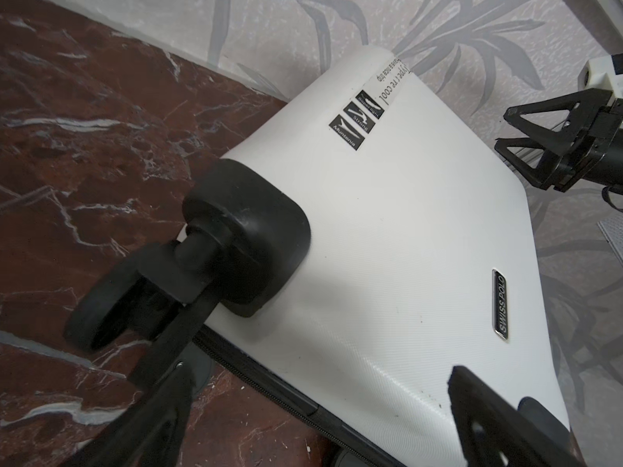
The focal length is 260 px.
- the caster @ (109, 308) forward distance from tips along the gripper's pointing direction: 26 millimetres
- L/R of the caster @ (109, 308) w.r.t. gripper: Left
